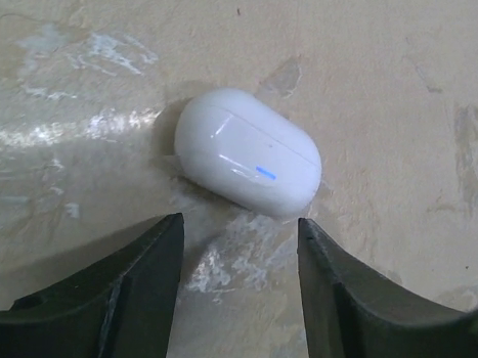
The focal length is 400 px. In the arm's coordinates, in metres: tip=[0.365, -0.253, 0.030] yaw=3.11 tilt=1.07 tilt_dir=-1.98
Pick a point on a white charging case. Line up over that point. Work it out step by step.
White charging case: pixel (237, 149)
Spot straight below the gripper: (214, 222)
Gap right in the image ≈ -0.005 m, ignoring height (the point only appears right of the landing spot because of the viewpoint)
Gap up in the image ≈ 0.027 m
Image right, in the arm's axes = (cos(yaw), sin(yaw)) = (cos(3.11), sin(3.11)) = (-1.000, 0.032)
Image up, in the arm's axes = (-sin(yaw), cos(yaw)) = (-0.032, -1.000)
Move = gap right * image right + gap up * image up = -0.005 * (-1.000, 0.032) + 0.027 * (-0.032, -1.000) = (0.004, -0.027) m
Target = tip + move = (0.365, -0.253) + (0.004, -0.027) = (0.369, -0.280) m
Length of the move = sqrt(0.004^2 + (-0.027)^2) = 0.027 m
Lined up already (within 0.02 m)? 0.027 >= 0.02, so no
